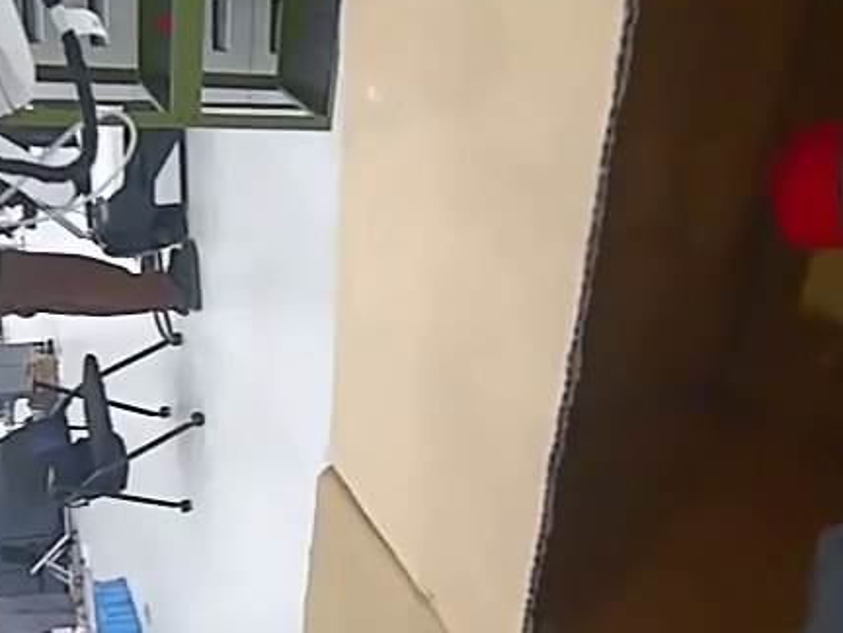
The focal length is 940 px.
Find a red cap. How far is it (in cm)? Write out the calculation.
Pixel: (810, 208)
Edges: (809, 249), (811, 126)
Size in the image = sqrt((811 - 809)**2 + (249 - 126)**2) = 123 px
Physical size ~ 3.2 cm
Depth = focal length * physical size / size in the image = 940 * 3.2 / 123 = 24.5 cm
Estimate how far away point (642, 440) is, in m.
0.300
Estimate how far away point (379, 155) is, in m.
0.212
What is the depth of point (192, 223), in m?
3.502
